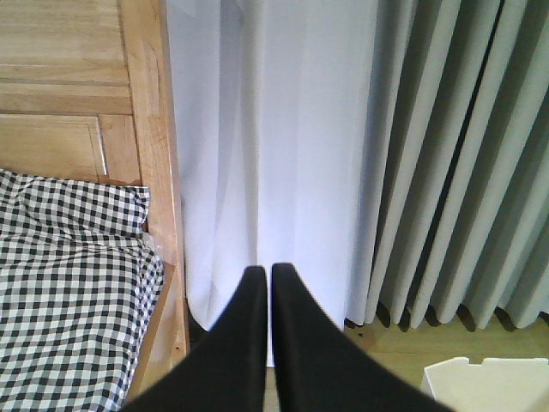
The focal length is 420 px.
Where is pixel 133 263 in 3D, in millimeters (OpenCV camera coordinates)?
(-231, 132, 745)

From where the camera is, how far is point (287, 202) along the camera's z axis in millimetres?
966

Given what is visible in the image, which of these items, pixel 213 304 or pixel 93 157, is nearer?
pixel 93 157

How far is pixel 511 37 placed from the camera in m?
0.902

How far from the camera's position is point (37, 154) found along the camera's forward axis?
2.707 ft

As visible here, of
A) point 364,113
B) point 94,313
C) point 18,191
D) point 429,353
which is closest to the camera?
point 94,313

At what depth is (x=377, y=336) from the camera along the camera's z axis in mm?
1327

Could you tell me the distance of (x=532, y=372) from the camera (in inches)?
27.09

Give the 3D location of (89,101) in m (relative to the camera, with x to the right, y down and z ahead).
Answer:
(-0.319, -0.156, 0.776)

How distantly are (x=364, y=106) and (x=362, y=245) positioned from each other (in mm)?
431

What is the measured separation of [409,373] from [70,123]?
1.087 meters

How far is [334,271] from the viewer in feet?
3.394

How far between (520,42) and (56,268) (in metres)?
1.063

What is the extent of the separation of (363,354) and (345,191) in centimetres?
90.0

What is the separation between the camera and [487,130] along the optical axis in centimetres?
108.8

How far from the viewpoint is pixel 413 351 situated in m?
1.281

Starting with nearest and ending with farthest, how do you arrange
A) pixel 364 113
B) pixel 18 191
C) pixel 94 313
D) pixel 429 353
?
1. pixel 94 313
2. pixel 18 191
3. pixel 364 113
4. pixel 429 353

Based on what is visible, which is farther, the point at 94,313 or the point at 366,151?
the point at 366,151

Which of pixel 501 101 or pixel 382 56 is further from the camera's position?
pixel 501 101

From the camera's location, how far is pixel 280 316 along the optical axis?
92mm

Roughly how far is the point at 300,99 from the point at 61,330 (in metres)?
0.603

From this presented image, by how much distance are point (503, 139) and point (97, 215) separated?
3.091 ft

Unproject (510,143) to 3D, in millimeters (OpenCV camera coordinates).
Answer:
(595, -107, 1044)
